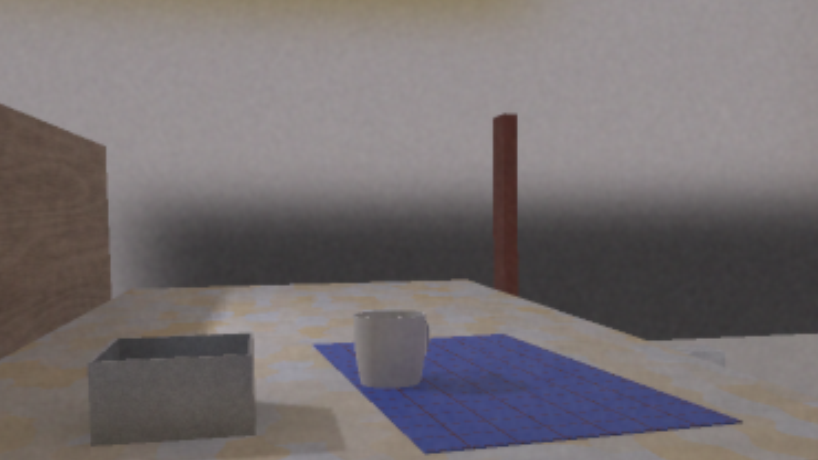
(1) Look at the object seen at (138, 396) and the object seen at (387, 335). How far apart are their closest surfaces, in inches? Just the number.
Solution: 4
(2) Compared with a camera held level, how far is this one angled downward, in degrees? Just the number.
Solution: 1
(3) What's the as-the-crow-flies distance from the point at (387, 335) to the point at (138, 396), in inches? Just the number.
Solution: 10
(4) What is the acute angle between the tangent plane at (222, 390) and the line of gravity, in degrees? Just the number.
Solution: 0
